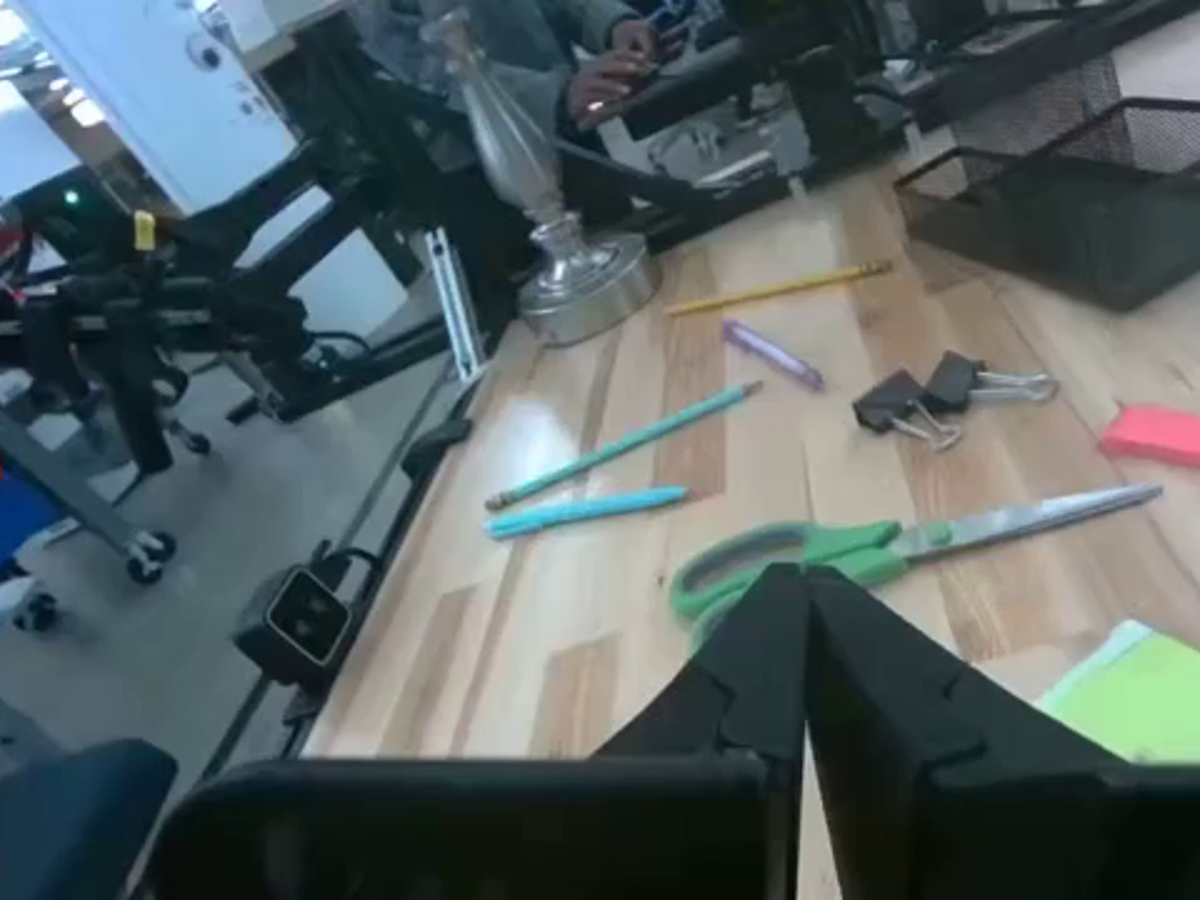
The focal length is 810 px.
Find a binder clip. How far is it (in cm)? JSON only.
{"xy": [963, 383], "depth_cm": 38.4}
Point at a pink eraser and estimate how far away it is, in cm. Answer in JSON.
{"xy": [1153, 433], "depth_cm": 31.0}
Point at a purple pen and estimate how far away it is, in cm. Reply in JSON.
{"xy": [748, 338], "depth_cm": 52.6}
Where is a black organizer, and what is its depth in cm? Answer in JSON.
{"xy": [1103, 213], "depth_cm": 42.2}
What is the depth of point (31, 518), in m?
2.85
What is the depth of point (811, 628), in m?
0.09
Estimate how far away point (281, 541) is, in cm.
291.5
